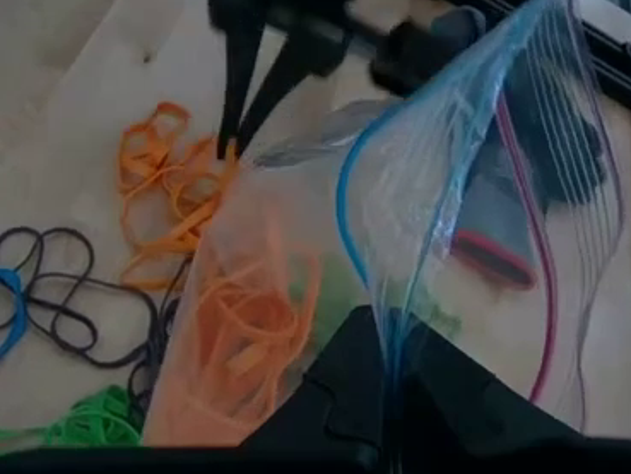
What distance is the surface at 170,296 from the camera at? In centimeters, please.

Roughly 32.1 cm from the viewpoint.

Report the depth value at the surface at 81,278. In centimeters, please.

Close to 30.6 cm.

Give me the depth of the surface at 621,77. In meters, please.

Around 0.606 m.

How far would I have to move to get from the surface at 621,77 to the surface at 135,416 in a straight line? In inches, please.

Around 23.7 in.

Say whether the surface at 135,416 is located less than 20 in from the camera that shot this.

yep

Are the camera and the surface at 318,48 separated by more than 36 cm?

nope

